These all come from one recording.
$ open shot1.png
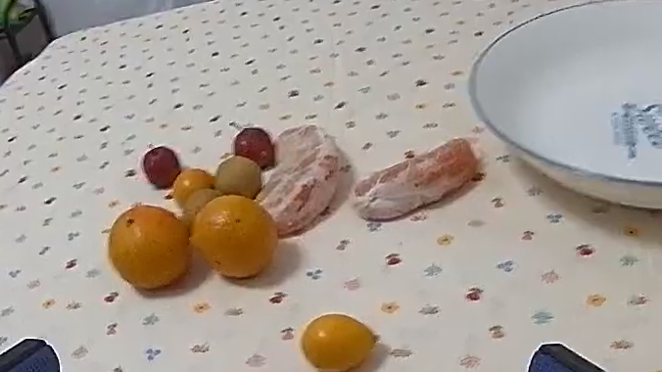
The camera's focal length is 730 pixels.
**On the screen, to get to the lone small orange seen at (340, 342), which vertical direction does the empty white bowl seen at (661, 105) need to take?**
down

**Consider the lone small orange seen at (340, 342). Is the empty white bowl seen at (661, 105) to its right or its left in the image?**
right

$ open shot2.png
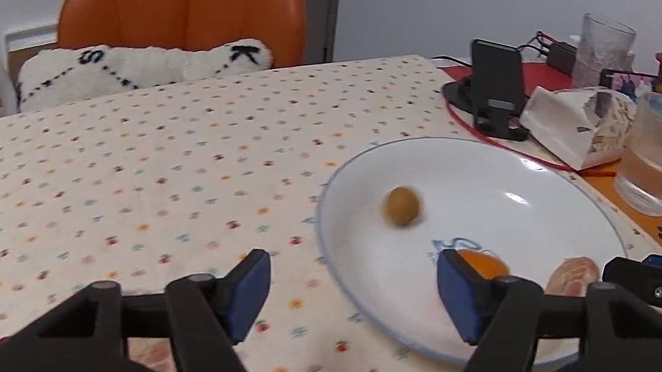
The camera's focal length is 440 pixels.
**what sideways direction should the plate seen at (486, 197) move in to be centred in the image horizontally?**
left

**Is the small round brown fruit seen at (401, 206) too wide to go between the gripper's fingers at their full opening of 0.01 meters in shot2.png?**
yep

